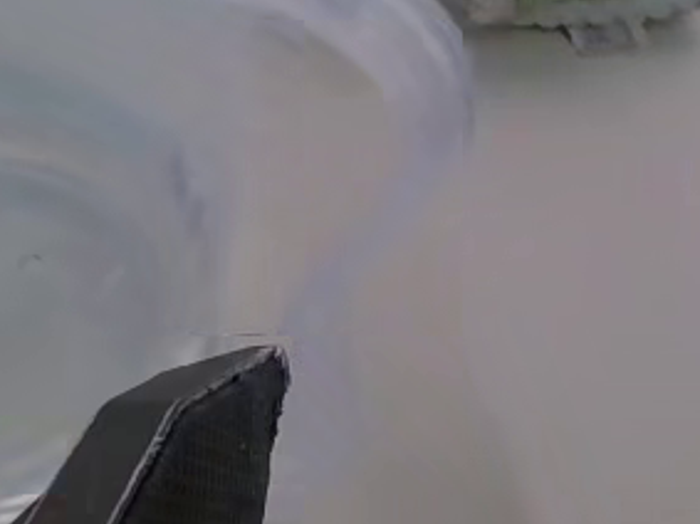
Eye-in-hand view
How far does the camera sit from the point at [194, 371]?
Answer: approximately 8.7 cm
Is the point at [204, 490] more in the foreground than the point at [535, 498]? (Y/N)
Answer: Y
How far does the camera sit from the point at [411, 512]?
Answer: approximately 14.0 cm
Roughly how far is the point at [194, 371] from the point at [649, 33] in the actual scene?
Answer: approximately 22.1 cm
